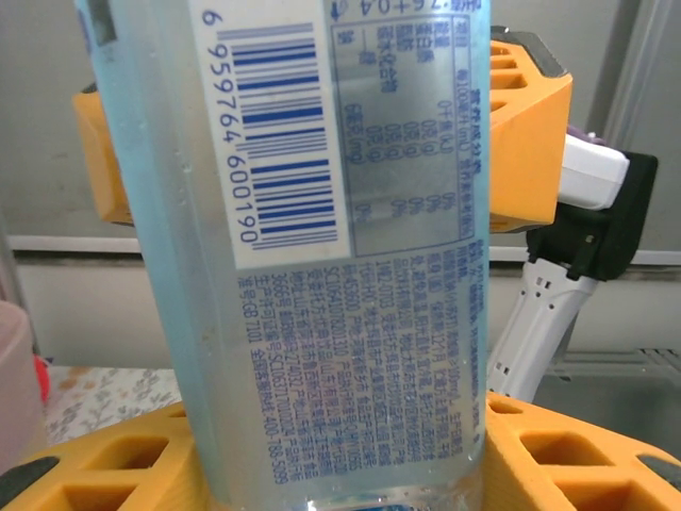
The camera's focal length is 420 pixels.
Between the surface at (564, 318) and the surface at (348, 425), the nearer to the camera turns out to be the surface at (348, 425).
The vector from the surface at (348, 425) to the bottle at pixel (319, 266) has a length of twenty-five millimetres.
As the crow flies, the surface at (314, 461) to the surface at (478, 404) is twenty-seven millimetres.
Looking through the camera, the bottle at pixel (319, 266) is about fifty-seven millimetres away.
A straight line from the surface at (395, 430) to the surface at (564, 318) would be four hundred thirty-one millimetres long.
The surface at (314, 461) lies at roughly sixty-three millimetres from the camera.
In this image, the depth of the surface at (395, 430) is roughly sixty-three millimetres.
